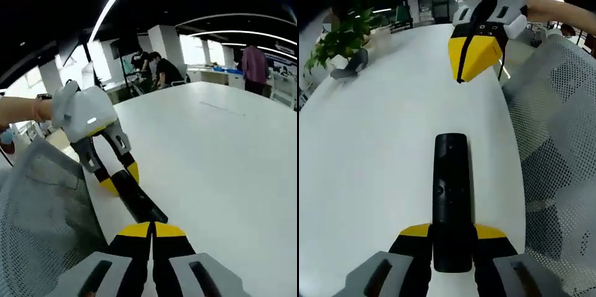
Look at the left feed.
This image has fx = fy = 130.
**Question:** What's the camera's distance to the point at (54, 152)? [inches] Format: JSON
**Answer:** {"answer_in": 11.6}

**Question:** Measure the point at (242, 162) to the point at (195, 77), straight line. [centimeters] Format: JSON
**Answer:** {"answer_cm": 295.9}

